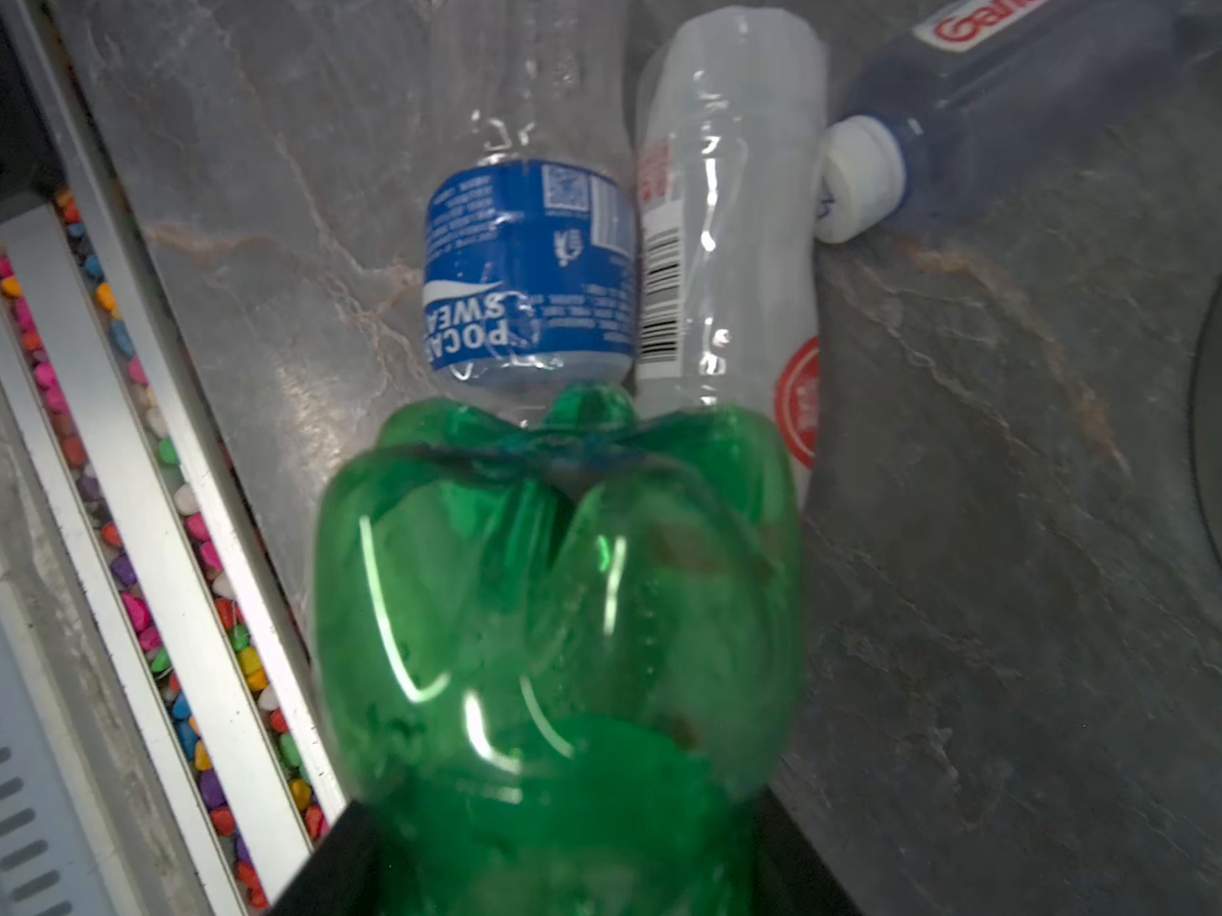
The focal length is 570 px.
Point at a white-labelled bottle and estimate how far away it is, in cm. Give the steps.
Location: (722, 236)
Edges: (643, 250), (811, 256)
Size in pixels = √((811 − 643)² + (256 − 250)²) = 168 px
Real size ≈ 4.7 cm
Depth = focal length × real size ÷ size in pixels = 570 × 4.7 ÷ 168 = 15.9 cm
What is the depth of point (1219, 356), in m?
0.208
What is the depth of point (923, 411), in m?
0.209
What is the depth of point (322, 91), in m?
0.211
